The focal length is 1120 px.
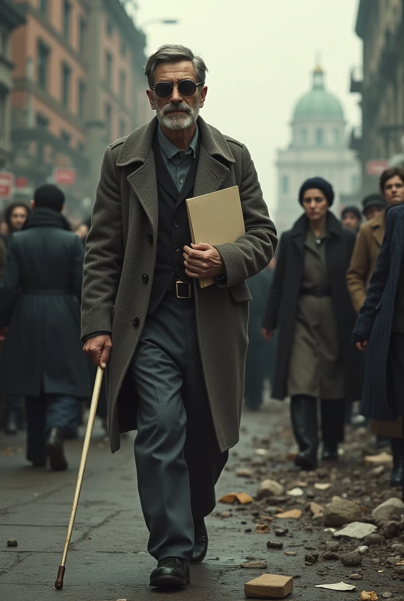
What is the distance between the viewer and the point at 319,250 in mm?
8766

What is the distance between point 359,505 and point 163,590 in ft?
8.30

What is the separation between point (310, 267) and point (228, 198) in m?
4.10

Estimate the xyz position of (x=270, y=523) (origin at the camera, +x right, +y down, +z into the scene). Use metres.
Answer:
(0.37, 1.22, 6.12)

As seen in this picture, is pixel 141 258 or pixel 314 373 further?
pixel 314 373

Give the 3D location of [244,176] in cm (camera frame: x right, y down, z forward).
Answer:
(19, -54, 489)

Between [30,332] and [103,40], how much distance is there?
4686cm

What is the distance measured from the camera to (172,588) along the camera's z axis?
4.20 meters

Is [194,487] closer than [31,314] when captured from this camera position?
Yes

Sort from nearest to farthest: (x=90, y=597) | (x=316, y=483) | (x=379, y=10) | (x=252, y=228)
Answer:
1. (x=90, y=597)
2. (x=252, y=228)
3. (x=316, y=483)
4. (x=379, y=10)

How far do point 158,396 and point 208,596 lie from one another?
79 cm

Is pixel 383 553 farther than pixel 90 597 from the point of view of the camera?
Yes

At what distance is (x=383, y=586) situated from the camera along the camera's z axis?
4383mm

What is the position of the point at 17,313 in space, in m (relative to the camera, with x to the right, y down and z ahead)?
(-1.37, 0.09, 8.34)

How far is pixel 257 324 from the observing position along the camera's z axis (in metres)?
14.6

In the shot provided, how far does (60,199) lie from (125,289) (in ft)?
13.4

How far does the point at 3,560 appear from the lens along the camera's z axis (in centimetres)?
477

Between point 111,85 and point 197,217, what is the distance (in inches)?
2097

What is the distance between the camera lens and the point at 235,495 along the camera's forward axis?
22.7ft

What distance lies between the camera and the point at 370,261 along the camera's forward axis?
27.6 ft

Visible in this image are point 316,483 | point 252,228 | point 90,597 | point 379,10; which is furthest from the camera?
point 379,10

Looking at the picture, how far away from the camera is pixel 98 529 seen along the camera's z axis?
18.5 ft

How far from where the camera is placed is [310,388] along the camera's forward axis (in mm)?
8516
